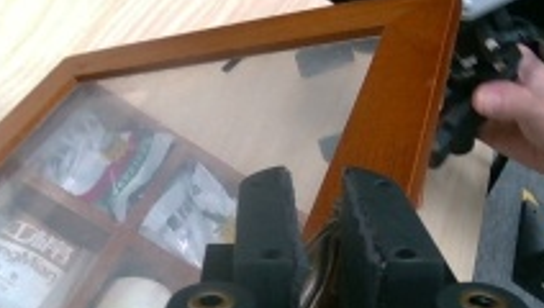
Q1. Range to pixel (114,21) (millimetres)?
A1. 394 millimetres

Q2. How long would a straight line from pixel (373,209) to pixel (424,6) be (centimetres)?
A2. 13.2 centimetres

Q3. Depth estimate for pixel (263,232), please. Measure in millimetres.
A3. 87 millimetres

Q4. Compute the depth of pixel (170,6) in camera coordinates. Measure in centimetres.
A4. 43.0 centimetres

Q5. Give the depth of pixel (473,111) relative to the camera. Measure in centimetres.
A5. 34.3 centimetres

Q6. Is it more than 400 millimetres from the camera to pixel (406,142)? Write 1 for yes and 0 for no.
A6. 0

